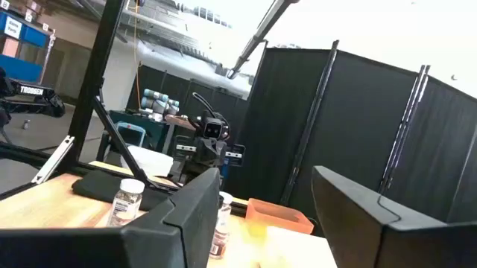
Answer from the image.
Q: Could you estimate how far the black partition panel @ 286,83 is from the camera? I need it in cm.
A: 159.5 centimeters
